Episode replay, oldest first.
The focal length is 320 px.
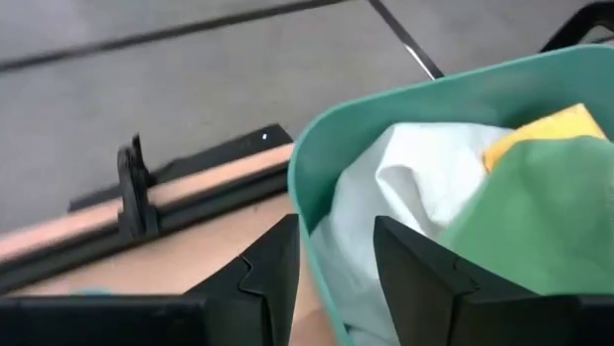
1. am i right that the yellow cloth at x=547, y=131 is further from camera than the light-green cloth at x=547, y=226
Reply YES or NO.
YES
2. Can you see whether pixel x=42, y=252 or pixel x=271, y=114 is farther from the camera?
pixel x=271, y=114
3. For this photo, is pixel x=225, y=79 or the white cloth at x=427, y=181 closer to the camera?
the white cloth at x=427, y=181
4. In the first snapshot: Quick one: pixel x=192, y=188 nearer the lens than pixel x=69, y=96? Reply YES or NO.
YES
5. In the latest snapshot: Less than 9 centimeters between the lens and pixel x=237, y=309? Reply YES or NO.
YES
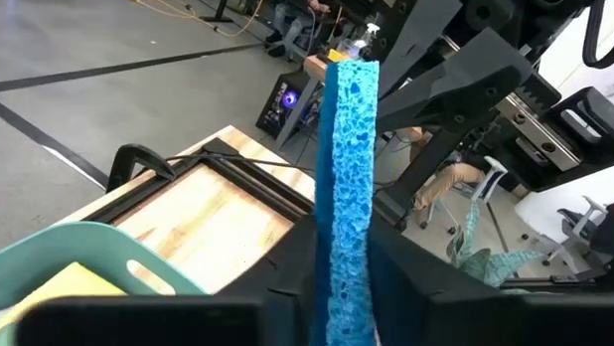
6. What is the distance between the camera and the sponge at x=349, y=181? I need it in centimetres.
9 centimeters
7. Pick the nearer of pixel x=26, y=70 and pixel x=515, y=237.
pixel x=26, y=70
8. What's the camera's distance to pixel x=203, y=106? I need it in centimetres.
266 centimeters
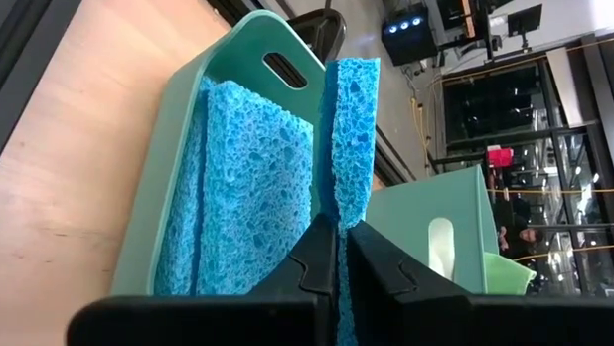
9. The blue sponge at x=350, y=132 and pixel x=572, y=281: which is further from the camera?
pixel x=572, y=281
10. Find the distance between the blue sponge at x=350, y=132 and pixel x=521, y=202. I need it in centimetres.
513 centimeters
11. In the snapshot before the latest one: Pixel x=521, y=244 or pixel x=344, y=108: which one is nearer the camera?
pixel x=344, y=108
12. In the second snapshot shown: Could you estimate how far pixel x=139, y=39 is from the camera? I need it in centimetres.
304 centimeters
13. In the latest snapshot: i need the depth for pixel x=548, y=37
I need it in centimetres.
463 centimeters
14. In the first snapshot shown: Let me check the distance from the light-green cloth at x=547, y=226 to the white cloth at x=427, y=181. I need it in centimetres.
6 centimeters
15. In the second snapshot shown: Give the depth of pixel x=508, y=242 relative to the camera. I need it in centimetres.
319 centimeters
